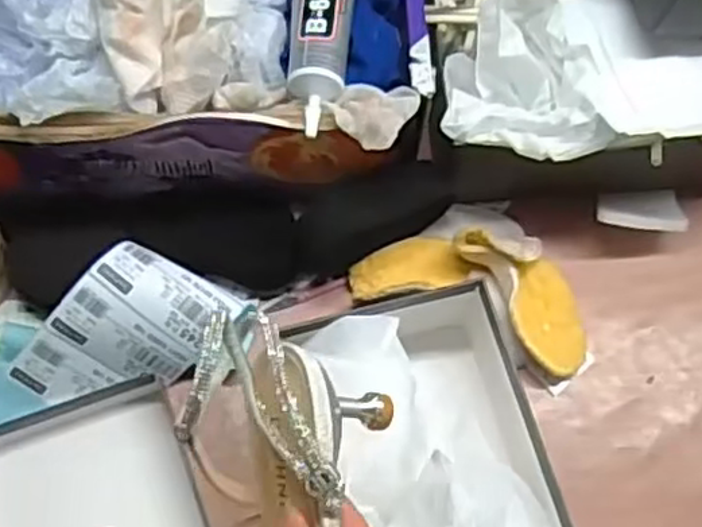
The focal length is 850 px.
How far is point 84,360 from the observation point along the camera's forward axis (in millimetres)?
626

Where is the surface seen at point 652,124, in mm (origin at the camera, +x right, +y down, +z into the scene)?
(207, -95, 585)

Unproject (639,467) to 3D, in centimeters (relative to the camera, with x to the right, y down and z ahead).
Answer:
(21.6, 15.2, 63.4)

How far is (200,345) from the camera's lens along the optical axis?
0.614 metres

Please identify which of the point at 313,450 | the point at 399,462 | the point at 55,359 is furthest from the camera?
the point at 55,359

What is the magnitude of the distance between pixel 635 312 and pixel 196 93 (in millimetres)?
380

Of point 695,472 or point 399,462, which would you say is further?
point 695,472

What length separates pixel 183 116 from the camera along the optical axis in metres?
0.579

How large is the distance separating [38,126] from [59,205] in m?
0.113

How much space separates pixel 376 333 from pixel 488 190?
183 mm

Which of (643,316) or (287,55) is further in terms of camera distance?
(643,316)

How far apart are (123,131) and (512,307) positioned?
30.5 centimetres

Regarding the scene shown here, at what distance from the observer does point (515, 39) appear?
61.9cm

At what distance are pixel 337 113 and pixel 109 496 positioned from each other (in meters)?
0.314

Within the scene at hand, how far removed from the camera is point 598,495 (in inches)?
24.66

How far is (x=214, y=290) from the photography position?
0.624 m

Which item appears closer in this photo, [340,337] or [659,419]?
[340,337]

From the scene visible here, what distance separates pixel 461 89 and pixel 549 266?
0.152 meters

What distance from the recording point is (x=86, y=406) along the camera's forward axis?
0.626 meters

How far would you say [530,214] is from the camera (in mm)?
707

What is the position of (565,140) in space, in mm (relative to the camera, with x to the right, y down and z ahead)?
(150, -86, 598)

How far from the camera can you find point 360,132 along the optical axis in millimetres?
571

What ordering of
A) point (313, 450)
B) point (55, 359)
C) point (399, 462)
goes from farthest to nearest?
point (55, 359) > point (399, 462) > point (313, 450)
